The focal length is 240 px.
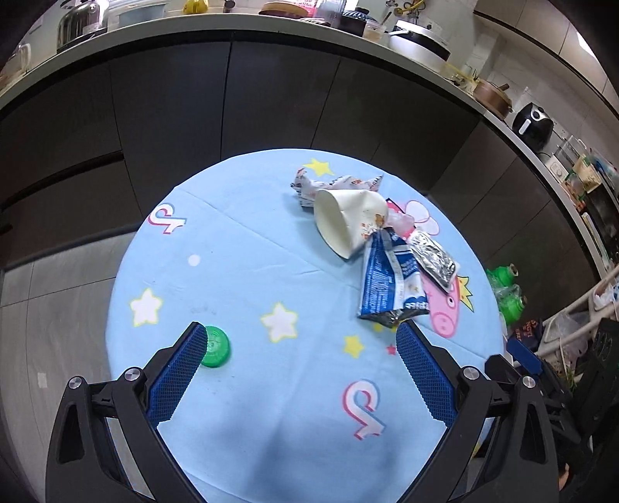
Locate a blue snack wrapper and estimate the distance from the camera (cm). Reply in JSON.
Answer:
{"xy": [389, 283], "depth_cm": 24.7}

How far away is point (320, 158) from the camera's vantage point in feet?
1.278

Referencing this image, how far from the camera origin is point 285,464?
0.487 feet

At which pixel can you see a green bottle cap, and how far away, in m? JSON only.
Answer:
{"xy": [215, 346], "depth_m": 0.188}

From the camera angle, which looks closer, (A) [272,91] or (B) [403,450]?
(B) [403,450]

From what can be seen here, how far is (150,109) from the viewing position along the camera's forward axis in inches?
18.23

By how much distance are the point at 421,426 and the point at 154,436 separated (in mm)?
263

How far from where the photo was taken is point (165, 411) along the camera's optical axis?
6.2 centimetres

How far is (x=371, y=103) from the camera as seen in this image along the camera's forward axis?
726 millimetres

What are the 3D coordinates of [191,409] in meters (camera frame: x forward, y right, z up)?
(0.157, -0.096, -0.127)

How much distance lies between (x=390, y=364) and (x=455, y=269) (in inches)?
7.79

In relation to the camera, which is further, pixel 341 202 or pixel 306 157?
pixel 306 157

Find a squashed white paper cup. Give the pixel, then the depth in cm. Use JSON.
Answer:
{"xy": [346, 224], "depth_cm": 25.5}

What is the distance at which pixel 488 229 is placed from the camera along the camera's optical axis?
3.606 ft

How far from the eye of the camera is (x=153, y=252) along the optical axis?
0.736ft

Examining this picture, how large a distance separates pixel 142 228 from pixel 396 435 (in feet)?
1.195

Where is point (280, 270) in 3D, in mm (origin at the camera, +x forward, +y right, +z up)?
(255, -25, -11)

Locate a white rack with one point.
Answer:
(596, 302)

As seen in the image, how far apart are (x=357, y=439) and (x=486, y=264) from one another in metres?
1.470

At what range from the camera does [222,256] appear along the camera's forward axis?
0.806 ft

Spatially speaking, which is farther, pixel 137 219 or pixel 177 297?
pixel 137 219

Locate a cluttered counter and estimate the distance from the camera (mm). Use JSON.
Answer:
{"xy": [271, 89], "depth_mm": 575}

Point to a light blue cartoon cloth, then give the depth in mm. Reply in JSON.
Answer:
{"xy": [252, 426], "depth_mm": 164}
